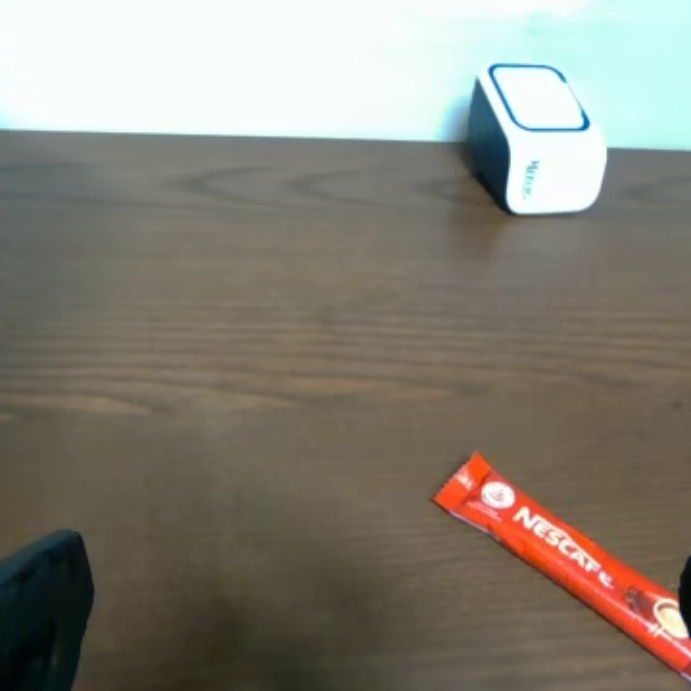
**Question:** Any idea how wide the white barcode scanner @ (538, 146) is?
a) 12 centimeters b) 8 centimeters
**Answer:** a

**Question:** What's the range from the camera to the long red snack wrapper @ (482, 500)?
a) 17 centimeters b) 48 centimeters c) 28 centimeters d) 10 centimeters
**Answer:** c

**Question:** How far does the camera sit from the white barcode scanner @ (538, 146)?
a) 13 centimeters b) 48 centimeters c) 25 centimeters
**Answer:** b

